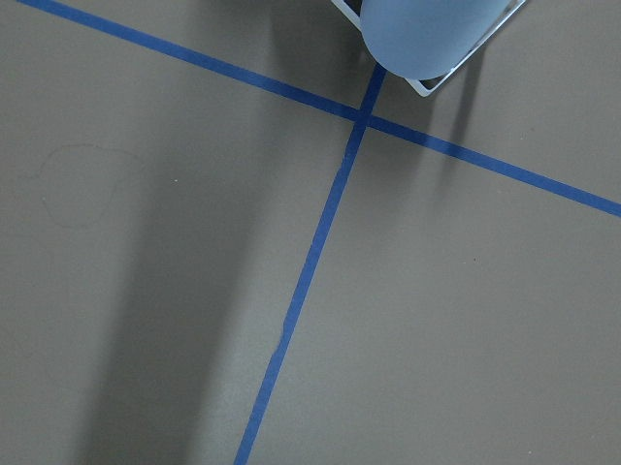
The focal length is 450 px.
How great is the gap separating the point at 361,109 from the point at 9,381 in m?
0.364

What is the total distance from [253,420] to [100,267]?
0.584ft

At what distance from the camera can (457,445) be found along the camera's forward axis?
1.234 feet

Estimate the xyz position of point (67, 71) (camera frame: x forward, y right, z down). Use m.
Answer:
(0.355, -0.194, -0.127)

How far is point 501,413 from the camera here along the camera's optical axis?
376 millimetres

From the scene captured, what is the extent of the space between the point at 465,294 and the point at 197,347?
0.738ft

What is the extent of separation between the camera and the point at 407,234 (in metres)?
0.367

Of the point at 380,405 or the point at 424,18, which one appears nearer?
the point at 424,18

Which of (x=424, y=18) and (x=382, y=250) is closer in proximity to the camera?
(x=424, y=18)

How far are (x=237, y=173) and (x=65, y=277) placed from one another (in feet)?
0.534

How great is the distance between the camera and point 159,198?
0.361 m

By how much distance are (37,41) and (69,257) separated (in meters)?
0.174

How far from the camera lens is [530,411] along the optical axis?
0.376m

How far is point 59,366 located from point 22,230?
11.5cm

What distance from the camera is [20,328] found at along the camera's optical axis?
36.4cm

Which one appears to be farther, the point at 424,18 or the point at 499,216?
the point at 499,216

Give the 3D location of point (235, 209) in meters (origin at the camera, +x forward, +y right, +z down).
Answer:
(0.363, -0.061, -0.017)

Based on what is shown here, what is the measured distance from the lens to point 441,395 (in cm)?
37.4

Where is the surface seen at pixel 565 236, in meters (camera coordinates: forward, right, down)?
(0.370, 0.211, 0.005)

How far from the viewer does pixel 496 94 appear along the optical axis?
0.364m

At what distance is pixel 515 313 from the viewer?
0.372 metres
